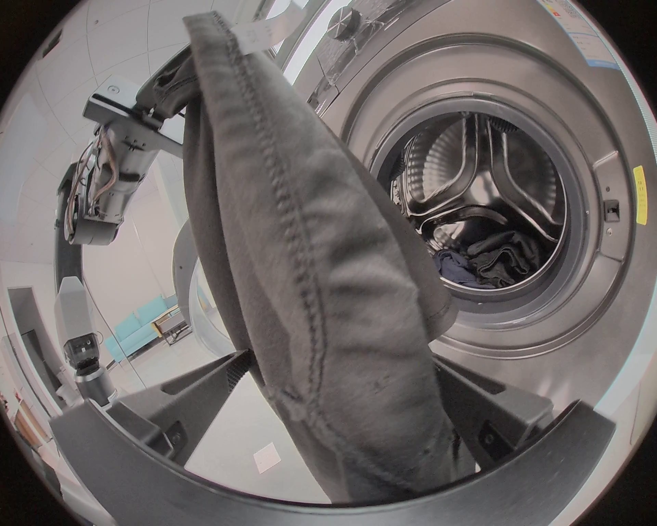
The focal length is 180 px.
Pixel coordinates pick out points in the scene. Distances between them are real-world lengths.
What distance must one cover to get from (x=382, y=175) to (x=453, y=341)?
32.3 centimetres

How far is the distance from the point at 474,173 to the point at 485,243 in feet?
0.608

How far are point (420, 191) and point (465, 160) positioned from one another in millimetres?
170

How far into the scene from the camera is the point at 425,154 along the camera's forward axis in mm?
415

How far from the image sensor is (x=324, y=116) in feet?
0.828

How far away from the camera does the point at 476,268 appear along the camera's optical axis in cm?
29.2

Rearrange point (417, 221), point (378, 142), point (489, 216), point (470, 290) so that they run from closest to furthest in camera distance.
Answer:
point (378, 142)
point (470, 290)
point (489, 216)
point (417, 221)

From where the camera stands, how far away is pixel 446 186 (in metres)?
0.406

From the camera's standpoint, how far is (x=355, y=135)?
24.2cm

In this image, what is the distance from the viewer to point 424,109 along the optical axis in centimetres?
14.8

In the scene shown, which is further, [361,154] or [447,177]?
[447,177]

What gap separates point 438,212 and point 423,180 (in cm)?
10.4

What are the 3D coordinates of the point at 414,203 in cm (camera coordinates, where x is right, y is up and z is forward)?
(27.3, 18.7, 52.1)

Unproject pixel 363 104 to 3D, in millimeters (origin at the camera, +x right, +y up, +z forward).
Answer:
(49, 226, 201)

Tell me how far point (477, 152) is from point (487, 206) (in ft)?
0.432

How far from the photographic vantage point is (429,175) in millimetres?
436

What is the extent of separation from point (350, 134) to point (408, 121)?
0.104 metres

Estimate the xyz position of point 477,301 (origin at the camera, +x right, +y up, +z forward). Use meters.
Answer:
(0.262, -0.068, 0.253)

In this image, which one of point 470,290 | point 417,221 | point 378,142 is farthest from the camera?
point 417,221

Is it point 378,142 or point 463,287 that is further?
point 463,287

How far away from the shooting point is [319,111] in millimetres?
249

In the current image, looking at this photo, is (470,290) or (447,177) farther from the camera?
(447,177)

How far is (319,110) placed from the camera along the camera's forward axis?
0.250 meters
